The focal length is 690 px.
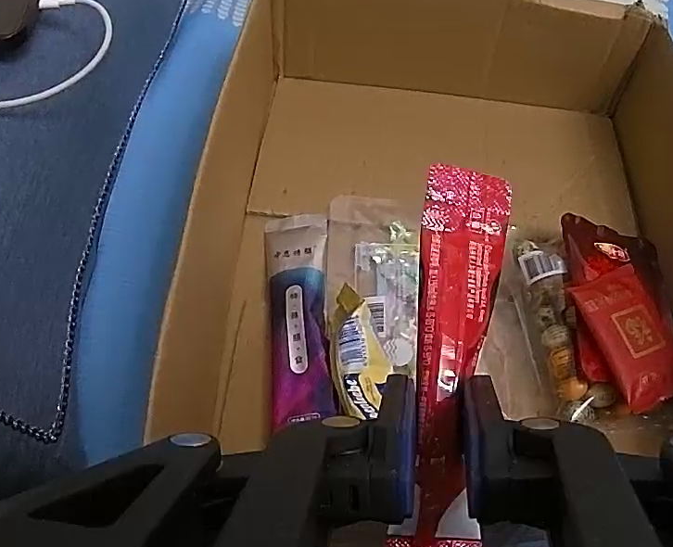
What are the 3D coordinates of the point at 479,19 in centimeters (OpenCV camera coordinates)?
(9.6, -17.5, 44.4)

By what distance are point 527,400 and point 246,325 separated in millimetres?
164

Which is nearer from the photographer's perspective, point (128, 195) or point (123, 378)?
point (123, 378)

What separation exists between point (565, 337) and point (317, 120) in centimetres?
23.5

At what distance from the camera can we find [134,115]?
19.45 inches

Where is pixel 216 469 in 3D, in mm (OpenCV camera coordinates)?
(-17, 27, 94)

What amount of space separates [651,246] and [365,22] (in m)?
0.248

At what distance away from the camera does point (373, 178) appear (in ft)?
1.506

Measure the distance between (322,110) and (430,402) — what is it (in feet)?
1.227

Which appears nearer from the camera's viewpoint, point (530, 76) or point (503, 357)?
point (503, 357)

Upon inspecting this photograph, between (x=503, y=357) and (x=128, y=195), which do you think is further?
(x=128, y=195)

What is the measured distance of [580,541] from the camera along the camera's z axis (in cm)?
6.7

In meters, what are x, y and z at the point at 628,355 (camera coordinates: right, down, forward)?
(0.152, 0.045, 0.338)

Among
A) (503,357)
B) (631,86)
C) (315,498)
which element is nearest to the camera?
(315,498)

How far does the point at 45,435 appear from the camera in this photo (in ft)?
1.111

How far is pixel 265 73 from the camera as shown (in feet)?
1.524

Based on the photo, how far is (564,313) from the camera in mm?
373

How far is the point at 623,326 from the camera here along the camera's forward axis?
1.140 ft

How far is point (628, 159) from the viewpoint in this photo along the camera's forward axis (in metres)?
0.463

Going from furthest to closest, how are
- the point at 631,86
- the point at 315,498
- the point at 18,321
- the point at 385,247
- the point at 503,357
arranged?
the point at 631,86, the point at 385,247, the point at 503,357, the point at 18,321, the point at 315,498

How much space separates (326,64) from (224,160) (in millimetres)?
163

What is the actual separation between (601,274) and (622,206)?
9.5cm

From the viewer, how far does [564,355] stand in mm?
361
